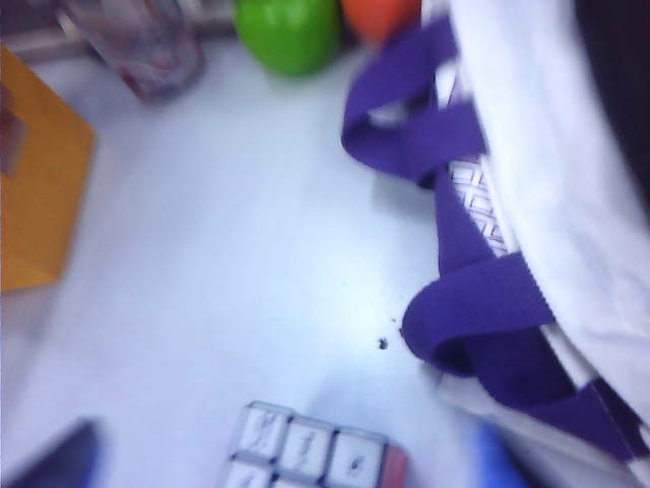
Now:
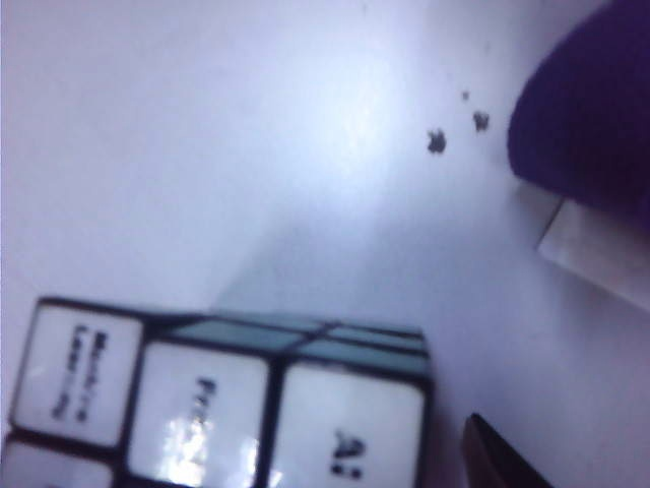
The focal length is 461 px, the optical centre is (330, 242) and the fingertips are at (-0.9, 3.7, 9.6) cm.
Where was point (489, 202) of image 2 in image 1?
[409, 373]
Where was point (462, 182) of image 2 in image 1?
[396, 363]
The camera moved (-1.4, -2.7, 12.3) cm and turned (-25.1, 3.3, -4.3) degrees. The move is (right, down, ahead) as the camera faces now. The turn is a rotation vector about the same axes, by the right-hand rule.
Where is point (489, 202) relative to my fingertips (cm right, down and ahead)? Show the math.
Match in image 1: (409, 373)
Lens distortion: small
With the camera's turn undone = (409, 373) rotated by (25.1, -3.3, 4.3) degrees = (378, 171)
Disparity in x = 378 − 489 = -111 px
Pixels from centre = 378 − 330 = 48 px
Depth = (focal length × move right − pixels from centre × move ahead) / disparity = (461 × (-1.4) − 48 × 12.3) / (-111) = (-645.4 − 590.4) / (-111) = -1235.8 / (-111) = 11.1 cm
Right of the camera = (x − centre x) × depth / focal length = (489 − 330) × 11.1 / 461 = 3.8 cm
Down from the camera = (y − centre y) × depth / focal length = (202 − 242) × 11.1 / 461 = -1.0 cm
From the fingertips = (right, down, depth) − fingertips = (3.8, -1.0, 11.1) − (-0.9, 3.7, 9.6) = (4.7, -4.7, 1.5) cm
Between the fingers? no
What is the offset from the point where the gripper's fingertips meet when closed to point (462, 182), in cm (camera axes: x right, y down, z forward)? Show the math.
Match in image 1: (396, 363)
Lens distortion: small
With the camera's turn undone = (396, 363) rotated by (25.1, -3.3, 4.3) degrees = (366, 161)
Disparity in x = 366 − 462 = -96 px
Pixels from centre = 366 − 330 = 36 px
Depth = (focal length × move right − pixels from centre × move ahead) / disparity = (461 × (-1.4) − 36 × 12.3) / (-96) = (-645.4 − 442.8) / (-96) = -1088.2 / (-96) = 11.3 cm
Right of the camera = (x − centre x) × depth / focal length = (462 − 330) × 11.3 / 461 = 3.2 cm
Down from the camera = (y − centre y) × depth / focal length = (182 − 242) × 11.3 / 461 = -1.5 cm
From the fingertips = (right, down, depth) − fingertips = (3.2, -1.5, 11.3) − (-0.9, 3.7, 9.6) = (4.1, -5.2, 1.7) cm
Between the fingers? no
